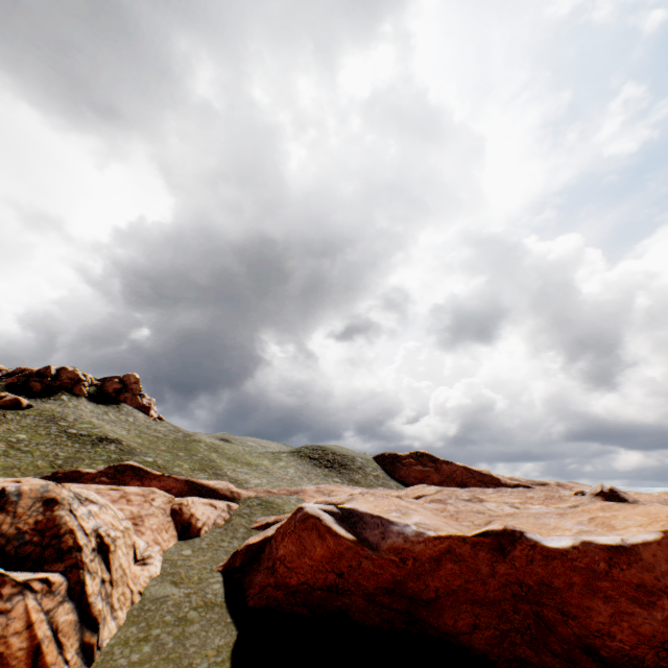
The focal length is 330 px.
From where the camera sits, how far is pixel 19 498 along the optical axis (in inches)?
601

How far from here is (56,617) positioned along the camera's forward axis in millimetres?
13078

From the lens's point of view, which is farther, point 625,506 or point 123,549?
point 625,506

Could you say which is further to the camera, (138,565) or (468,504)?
(468,504)

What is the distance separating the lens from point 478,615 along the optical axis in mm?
16766

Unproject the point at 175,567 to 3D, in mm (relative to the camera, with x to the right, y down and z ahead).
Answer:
(-10157, 14984, 21453)

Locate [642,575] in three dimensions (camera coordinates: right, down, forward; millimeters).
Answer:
(13159, 10309, 14250)

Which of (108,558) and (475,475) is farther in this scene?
(475,475)

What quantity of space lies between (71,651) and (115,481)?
21518 millimetres

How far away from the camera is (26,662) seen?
38.0 feet

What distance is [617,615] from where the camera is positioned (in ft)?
47.4

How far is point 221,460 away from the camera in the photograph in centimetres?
4906

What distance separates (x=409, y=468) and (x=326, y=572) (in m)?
48.0

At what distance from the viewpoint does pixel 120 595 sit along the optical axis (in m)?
16.8

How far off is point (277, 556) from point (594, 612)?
15.4 metres

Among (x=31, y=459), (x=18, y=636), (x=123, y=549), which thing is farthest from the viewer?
(x=31, y=459)

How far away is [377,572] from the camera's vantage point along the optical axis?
17344 millimetres

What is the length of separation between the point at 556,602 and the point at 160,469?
3960cm

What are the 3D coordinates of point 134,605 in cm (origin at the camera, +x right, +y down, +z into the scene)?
(-1039, 1413, 1736)

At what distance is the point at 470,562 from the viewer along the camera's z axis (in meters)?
16.7

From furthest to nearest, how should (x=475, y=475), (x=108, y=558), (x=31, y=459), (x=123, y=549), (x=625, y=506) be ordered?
(x=475, y=475)
(x=31, y=459)
(x=625, y=506)
(x=123, y=549)
(x=108, y=558)

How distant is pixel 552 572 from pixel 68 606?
20954 mm

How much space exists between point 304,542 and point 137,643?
831cm
